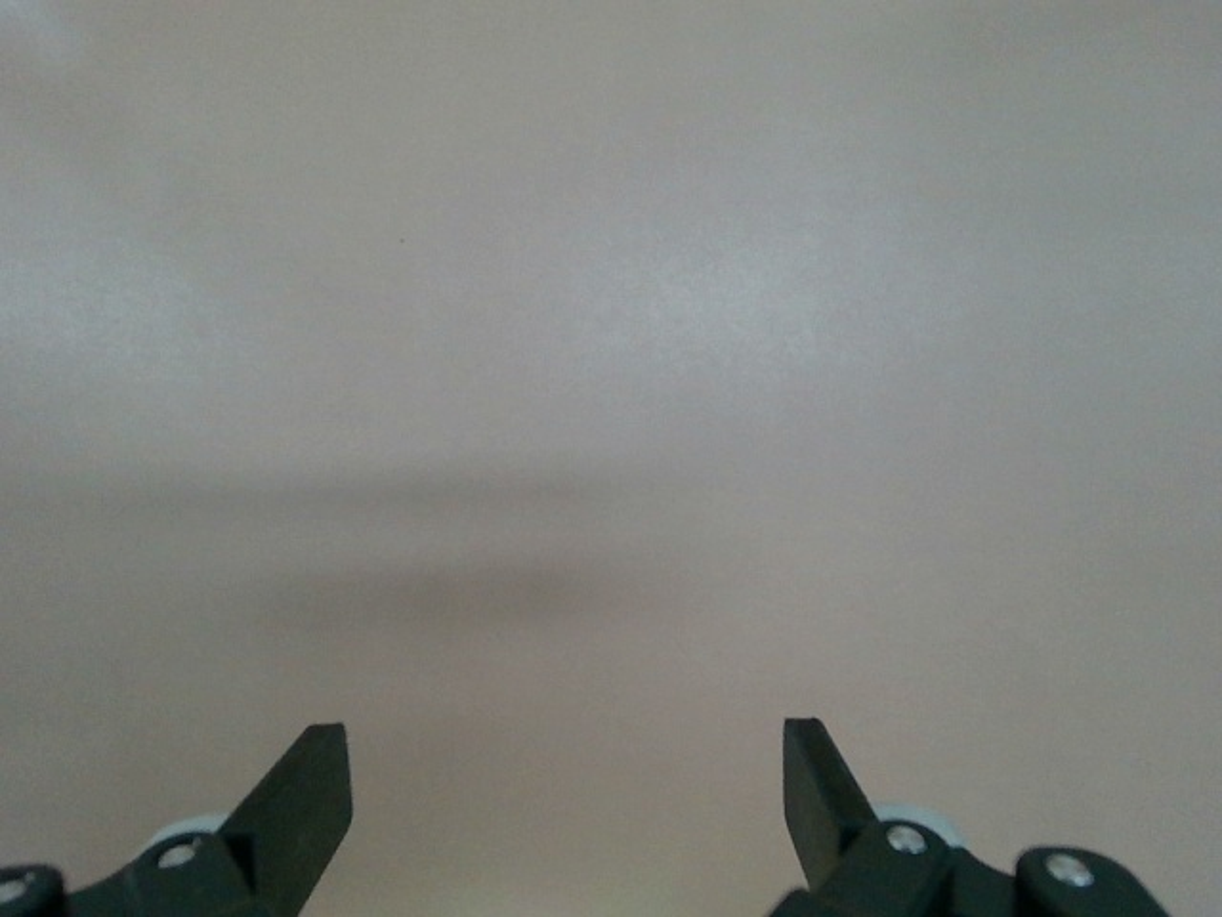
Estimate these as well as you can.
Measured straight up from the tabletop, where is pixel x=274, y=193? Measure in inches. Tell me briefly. It's 0.0 inches up.
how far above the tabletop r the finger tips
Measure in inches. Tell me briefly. The tips are 18.3 inches up.
